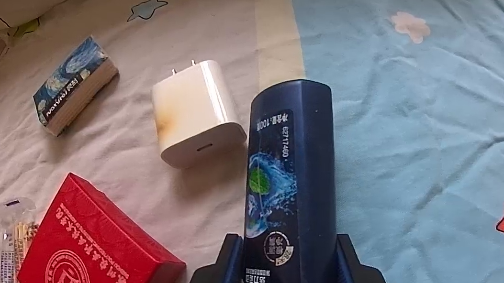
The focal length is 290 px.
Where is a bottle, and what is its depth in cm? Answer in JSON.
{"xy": [290, 239], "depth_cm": 9.9}
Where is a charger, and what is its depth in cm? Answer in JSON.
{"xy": [197, 114], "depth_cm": 13.0}
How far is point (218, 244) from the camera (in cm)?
13.4
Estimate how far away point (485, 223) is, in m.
0.128
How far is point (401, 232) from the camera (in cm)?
13.1
